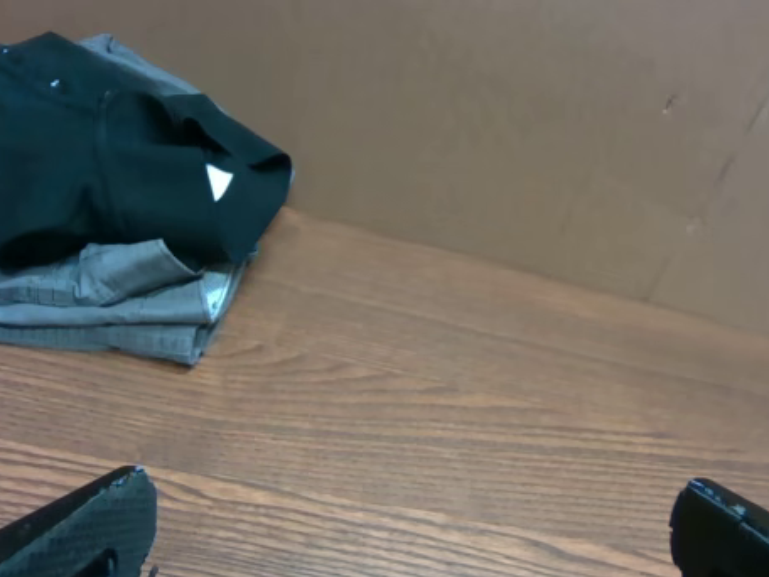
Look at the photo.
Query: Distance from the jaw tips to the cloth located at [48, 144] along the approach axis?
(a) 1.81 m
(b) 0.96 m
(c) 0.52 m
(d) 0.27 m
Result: d
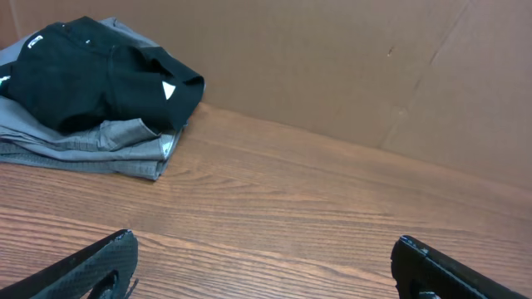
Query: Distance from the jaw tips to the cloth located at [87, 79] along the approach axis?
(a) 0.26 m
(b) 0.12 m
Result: a
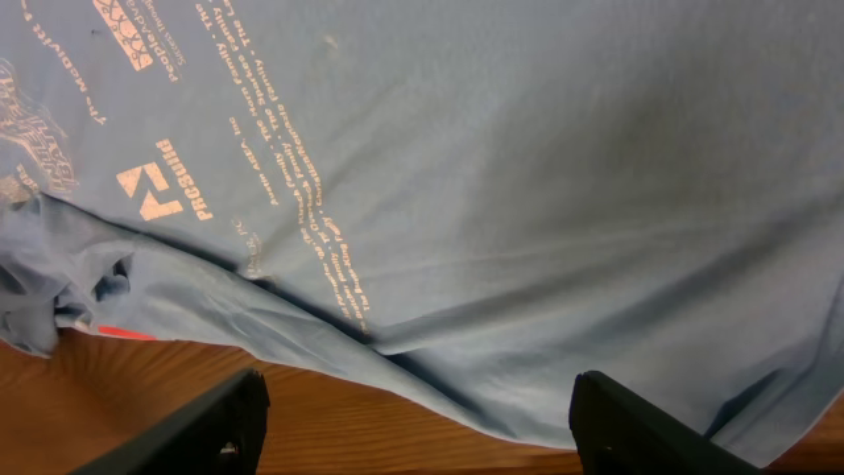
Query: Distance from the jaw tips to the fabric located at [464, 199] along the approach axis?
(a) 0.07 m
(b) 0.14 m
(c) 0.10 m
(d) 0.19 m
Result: b
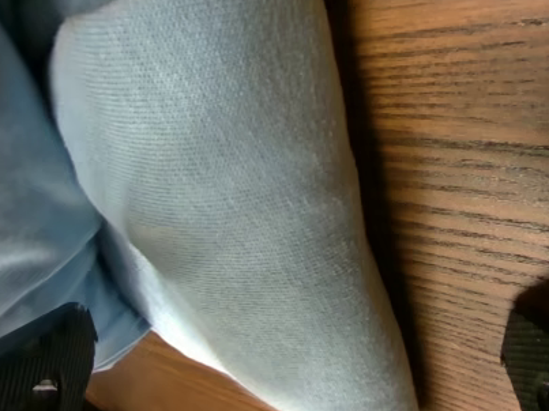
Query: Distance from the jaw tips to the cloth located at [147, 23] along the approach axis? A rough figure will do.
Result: 0.01 m
